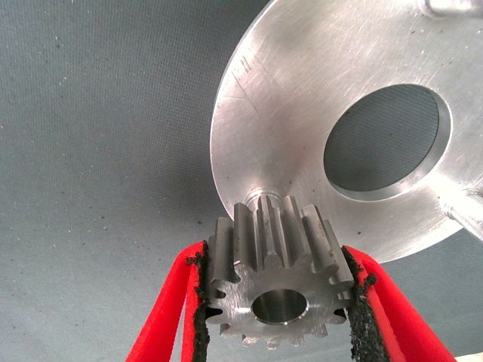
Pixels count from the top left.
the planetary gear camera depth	7.4 cm
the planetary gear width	3.8 cm
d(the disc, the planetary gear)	6.0 cm
